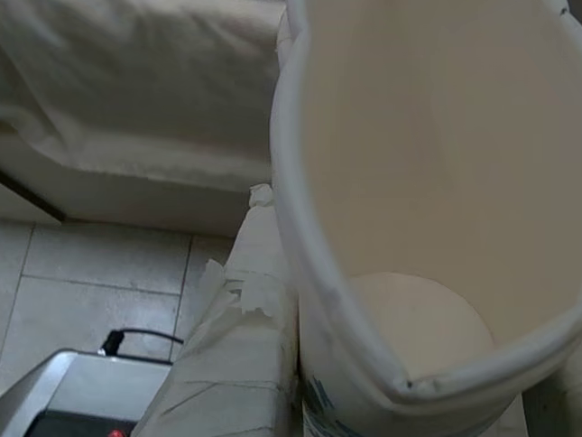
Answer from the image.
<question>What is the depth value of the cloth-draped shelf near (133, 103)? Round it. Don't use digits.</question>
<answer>Eighty-three centimetres.</answer>
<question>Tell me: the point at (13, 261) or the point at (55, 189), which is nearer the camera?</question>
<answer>The point at (55, 189).</answer>
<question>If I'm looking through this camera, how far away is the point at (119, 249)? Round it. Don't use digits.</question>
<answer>One hundred twenty-five centimetres.</answer>
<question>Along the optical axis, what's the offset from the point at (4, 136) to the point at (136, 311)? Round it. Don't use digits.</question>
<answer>Thirty-three centimetres.</answer>
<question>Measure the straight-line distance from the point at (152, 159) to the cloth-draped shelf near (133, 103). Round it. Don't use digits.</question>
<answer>Eight centimetres.</answer>
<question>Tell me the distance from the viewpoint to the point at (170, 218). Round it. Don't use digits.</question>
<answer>One hundred fourteen centimetres.</answer>
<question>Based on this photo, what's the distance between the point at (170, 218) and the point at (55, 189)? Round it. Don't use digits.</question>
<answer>Twenty centimetres.</answer>
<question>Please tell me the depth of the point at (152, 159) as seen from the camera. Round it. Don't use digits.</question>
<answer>Eighty-five centimetres.</answer>
